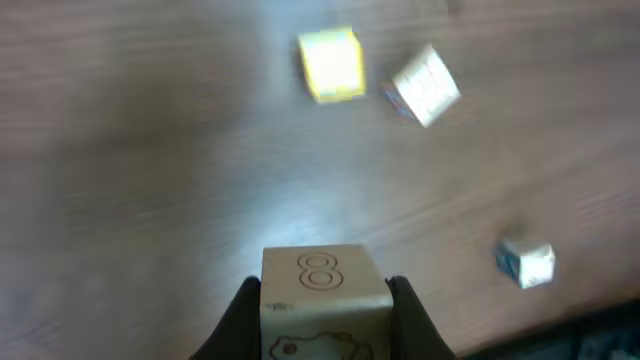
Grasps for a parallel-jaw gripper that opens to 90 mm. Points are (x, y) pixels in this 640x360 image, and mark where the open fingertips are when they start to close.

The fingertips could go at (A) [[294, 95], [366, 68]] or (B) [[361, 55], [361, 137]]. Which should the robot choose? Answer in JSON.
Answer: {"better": "A", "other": "finger_hits_object"}

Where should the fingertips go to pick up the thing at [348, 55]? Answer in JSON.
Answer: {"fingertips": [[281, 74], [369, 55]]}

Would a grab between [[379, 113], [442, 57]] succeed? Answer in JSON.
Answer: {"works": true}

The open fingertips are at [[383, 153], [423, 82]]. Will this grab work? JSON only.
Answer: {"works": false, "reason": "finger_hits_object"}

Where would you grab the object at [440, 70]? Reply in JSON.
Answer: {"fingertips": [[376, 29], [444, 125]]}

